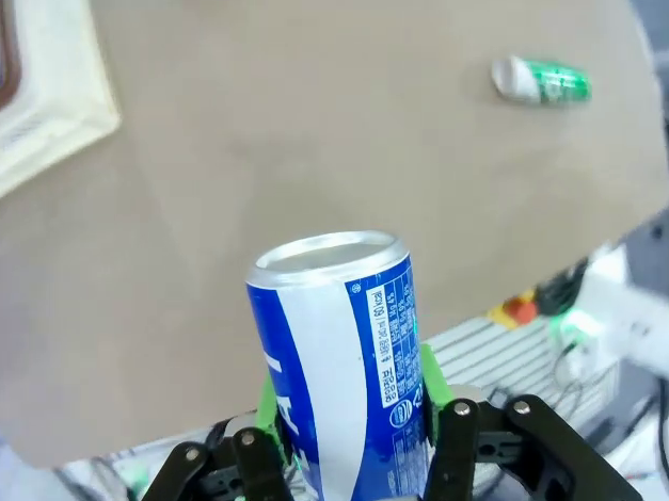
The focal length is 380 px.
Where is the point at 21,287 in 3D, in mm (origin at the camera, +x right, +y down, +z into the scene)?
(-371, 38, 349)

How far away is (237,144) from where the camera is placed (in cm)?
38.0

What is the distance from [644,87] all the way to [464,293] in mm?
538

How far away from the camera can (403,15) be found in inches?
15.30

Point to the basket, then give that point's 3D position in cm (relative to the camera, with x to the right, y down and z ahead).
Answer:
(47, 90), at (-31.5, -18.0, 31.4)

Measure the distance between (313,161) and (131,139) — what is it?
19.6 cm

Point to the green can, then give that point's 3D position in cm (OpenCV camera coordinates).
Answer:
[541,80], at (24.9, -21.0, 39.1)

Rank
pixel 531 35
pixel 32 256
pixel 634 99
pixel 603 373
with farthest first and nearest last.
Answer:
pixel 603 373
pixel 634 99
pixel 531 35
pixel 32 256

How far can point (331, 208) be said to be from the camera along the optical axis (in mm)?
413

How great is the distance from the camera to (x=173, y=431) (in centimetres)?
42.0

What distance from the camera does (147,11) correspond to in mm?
325

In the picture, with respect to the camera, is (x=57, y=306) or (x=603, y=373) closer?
(x=57, y=306)

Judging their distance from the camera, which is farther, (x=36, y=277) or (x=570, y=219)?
(x=570, y=219)

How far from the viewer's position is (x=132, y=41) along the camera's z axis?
32.9 cm

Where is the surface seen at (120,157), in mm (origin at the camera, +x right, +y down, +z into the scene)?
(-225, -100, 355)

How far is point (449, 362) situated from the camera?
2.078ft

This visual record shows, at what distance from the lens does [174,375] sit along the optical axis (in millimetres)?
409

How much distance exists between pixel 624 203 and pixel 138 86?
2.357ft

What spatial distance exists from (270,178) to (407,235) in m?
0.167

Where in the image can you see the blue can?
(338, 360)
